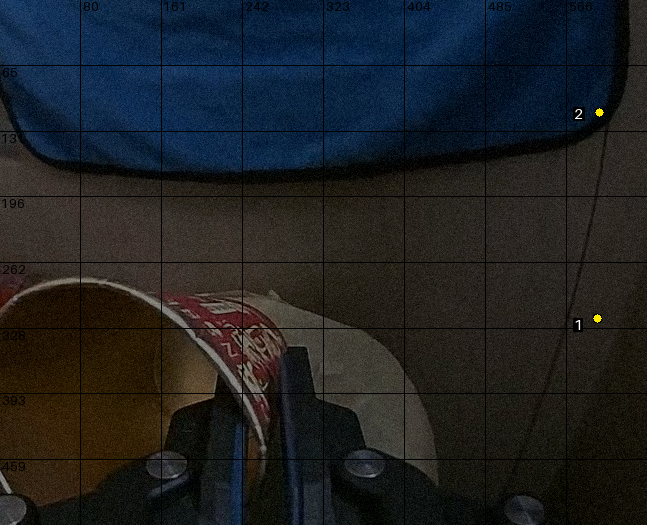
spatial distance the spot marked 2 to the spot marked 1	15.0 cm
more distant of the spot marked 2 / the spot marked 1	the spot marked 1
